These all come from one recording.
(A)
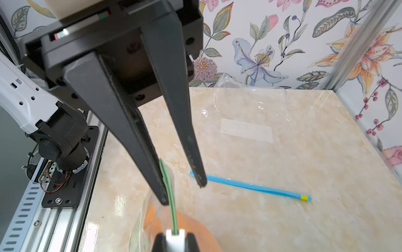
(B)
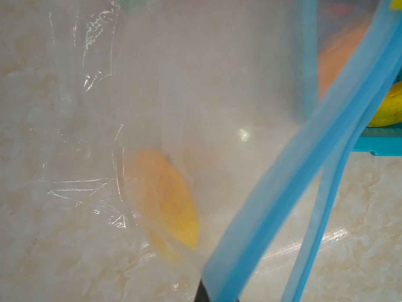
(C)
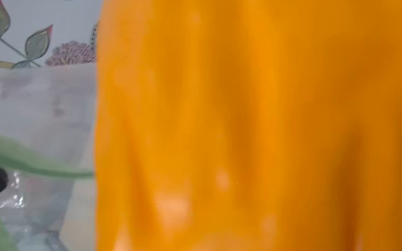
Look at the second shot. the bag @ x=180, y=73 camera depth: 27.9 cm
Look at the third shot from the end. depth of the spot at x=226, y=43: 63.5 cm
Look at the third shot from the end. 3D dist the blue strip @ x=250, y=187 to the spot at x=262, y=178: 4.0 cm
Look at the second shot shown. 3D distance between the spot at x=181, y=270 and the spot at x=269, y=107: 23.2 cm
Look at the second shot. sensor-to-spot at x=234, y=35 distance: 27.9 cm
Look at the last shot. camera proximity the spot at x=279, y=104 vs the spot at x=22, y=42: the spot at x=279, y=104
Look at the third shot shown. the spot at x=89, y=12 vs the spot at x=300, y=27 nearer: the spot at x=300, y=27
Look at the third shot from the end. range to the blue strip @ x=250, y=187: 46.3 cm
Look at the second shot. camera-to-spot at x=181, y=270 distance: 27.1 cm
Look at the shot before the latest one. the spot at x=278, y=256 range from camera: 26.9 cm
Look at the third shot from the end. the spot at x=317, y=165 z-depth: 52.6 cm
